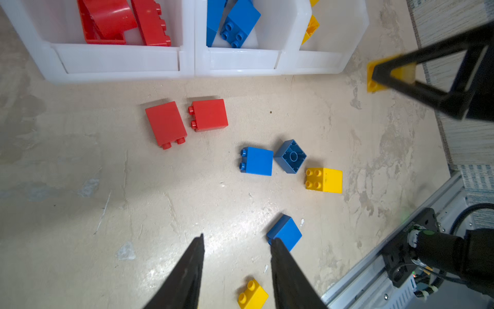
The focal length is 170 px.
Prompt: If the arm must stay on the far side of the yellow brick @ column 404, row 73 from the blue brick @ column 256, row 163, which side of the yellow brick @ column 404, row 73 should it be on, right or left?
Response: right

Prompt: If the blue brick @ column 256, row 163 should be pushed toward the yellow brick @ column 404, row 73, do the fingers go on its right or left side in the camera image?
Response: left

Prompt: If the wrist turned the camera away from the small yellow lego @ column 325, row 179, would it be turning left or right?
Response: left

